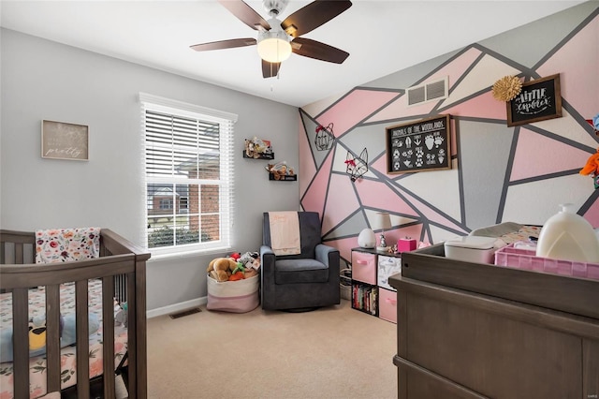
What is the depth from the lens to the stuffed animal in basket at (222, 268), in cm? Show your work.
Edge pixels: (207, 268), (237, 268)
Real size parallel to the image plane: about 32.7 cm
Size in the image = 237 - 207 = 30 px
Focal length: about 280 px
Distance = focal length * real size / size in the image = 280 * 32.7 / 30 = 305.2 cm
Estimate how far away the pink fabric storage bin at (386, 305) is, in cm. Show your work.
Edge pixels: (387, 289), (387, 321)
Real size parallel to the image plane: about 30.9 cm
Size in the image = 321 - 289 = 32 px
Distance = focal length * real size / size in the image = 280 * 30.9 / 32 = 270.4 cm
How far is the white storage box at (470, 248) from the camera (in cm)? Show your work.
Edge pixels: (443, 244), (496, 249)
Real size parallel to the image plane: about 16.1 cm
Size in the image = sqrt((496 - 443)^2 + (249 - 244)^2) = 53 px
Distance = focal length * real size / size in the image = 280 * 16.1 / 53 = 85.1 cm
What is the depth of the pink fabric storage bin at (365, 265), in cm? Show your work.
Edge pixels: (364, 252), (364, 282)
Real size parallel to the image plane: about 32.7 cm
Size in the image = 282 - 252 = 30 px
Distance = focal length * real size / size in the image = 280 * 32.7 / 30 = 305.2 cm
